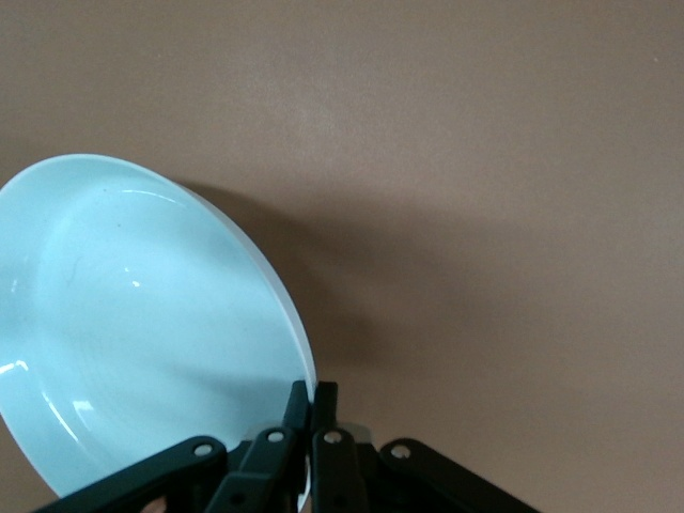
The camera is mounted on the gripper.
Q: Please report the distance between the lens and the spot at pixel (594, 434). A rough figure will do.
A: 254 millimeters.
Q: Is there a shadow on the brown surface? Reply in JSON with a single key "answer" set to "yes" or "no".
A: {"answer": "yes"}
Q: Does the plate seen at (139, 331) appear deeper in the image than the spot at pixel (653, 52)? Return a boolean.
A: False
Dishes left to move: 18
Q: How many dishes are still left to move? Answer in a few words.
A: 18 dishes
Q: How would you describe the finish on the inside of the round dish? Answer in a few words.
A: smooth and glossy
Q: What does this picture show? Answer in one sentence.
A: A black gripper is at the rim of a shiny, pale bluish-white round dish against a plain brown surface.
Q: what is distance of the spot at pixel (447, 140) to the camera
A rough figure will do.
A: 221 millimeters.
